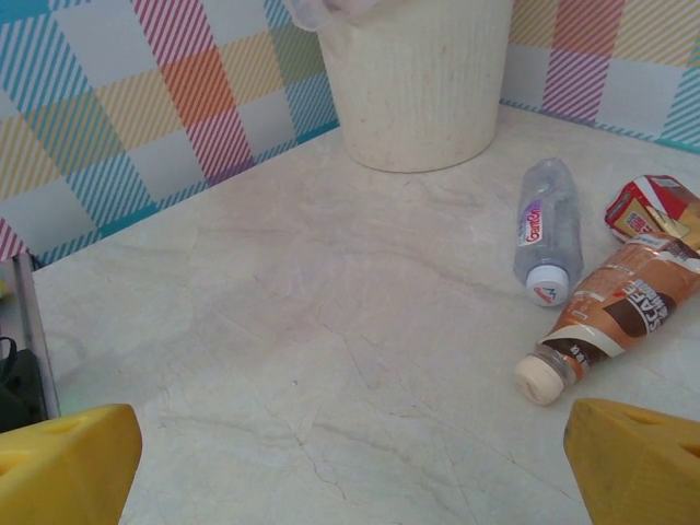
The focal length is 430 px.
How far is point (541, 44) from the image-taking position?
630 millimetres

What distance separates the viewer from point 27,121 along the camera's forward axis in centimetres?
51.9

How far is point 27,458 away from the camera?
6.8 centimetres

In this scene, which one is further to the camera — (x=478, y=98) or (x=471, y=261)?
(x=478, y=98)

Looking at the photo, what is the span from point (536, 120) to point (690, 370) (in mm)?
431

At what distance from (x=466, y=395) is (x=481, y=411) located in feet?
0.054

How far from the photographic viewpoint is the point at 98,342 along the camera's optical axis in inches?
16.94

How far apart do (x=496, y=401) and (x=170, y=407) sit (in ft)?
0.863

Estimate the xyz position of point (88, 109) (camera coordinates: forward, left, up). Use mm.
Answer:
(550, 332, 199)

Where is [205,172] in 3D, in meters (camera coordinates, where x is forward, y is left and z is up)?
(0.684, 0.223, 0.146)

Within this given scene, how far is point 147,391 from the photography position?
37.6 centimetres

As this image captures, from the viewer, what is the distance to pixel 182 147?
644 millimetres

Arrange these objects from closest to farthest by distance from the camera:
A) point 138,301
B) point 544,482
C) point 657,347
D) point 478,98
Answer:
point 544,482 < point 657,347 < point 138,301 < point 478,98

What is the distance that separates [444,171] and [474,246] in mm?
157

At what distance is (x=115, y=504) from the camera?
85 mm

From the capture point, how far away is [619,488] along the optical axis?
0.251 feet

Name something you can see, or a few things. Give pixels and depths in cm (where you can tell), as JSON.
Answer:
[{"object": "table", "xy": [350, 471], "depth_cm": 29.6}, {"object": "clear bottle", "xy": [546, 229]}]

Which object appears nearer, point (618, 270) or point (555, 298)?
point (618, 270)
